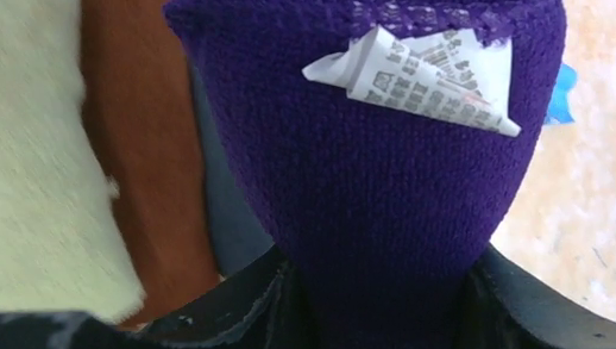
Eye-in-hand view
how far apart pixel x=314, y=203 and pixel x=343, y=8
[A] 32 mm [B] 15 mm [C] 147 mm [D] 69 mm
[A] 32 mm
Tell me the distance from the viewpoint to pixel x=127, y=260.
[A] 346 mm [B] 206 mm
[B] 206 mm
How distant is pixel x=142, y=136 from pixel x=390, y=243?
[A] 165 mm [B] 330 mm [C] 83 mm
[A] 165 mm
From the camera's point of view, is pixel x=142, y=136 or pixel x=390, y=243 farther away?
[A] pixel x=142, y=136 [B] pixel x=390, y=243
[A] pixel x=142, y=136
